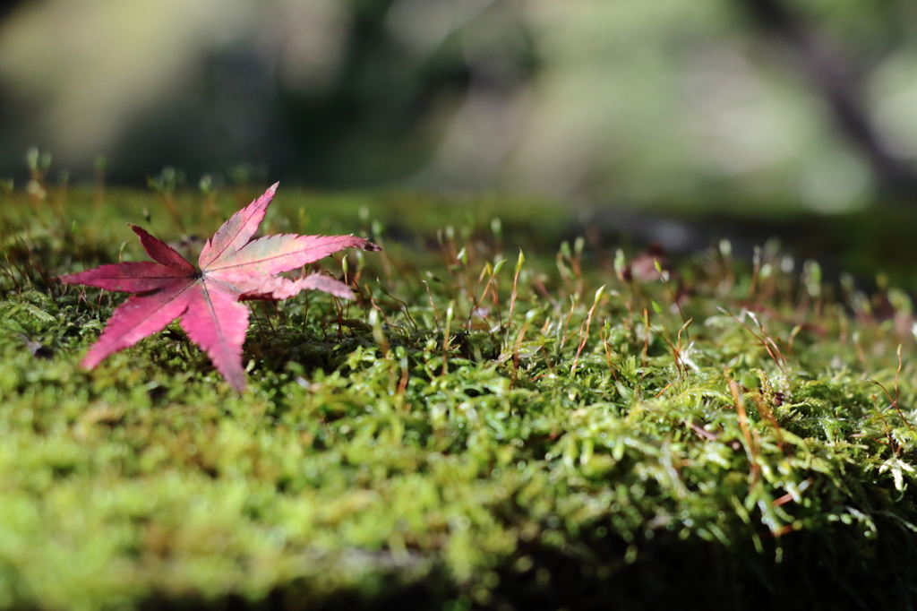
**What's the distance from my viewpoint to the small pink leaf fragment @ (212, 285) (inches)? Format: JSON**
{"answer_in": 4.3}

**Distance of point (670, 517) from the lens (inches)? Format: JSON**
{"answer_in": 3.6}

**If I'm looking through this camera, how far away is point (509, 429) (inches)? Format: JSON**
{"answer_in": 3.9}

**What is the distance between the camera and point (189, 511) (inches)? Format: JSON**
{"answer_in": 3.0}

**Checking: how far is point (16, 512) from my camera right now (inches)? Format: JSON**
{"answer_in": 2.9}

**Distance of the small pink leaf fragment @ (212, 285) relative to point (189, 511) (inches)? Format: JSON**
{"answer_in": 1.7}

